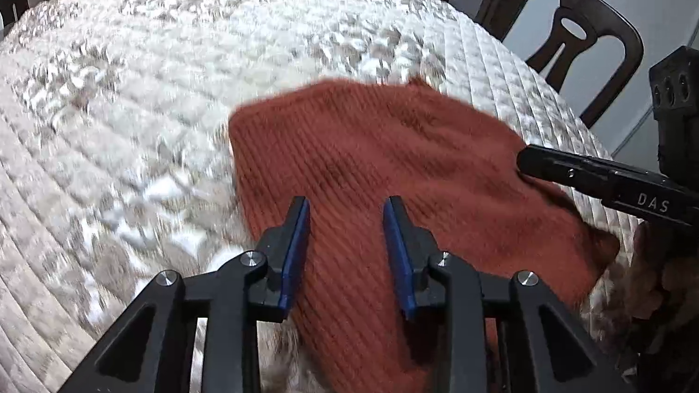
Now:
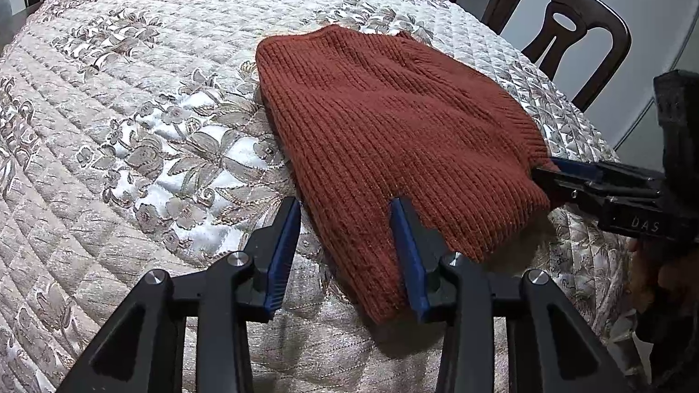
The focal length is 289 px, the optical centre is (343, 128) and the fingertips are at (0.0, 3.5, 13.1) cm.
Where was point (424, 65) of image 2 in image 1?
[444, 128]
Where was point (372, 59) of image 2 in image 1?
[379, 129]
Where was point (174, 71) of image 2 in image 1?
[135, 139]
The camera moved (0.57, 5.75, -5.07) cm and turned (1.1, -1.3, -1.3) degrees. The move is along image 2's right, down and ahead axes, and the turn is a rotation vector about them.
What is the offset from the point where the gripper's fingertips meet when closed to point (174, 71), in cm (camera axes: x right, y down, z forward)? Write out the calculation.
Match in image 1: (135, 139)
Lens distortion: too large to triangulate
Depth by eye ≈ 21.7 cm
Right of the camera ≈ -14.7 cm
Down from the camera ≈ -5.0 cm
Offset = (right, down, depth) − fingertips = (-14.7, -5.0, 21.7) − (0.0, 3.5, 13.1) = (-14.7, -8.5, 8.6) cm
Between the fingers? no
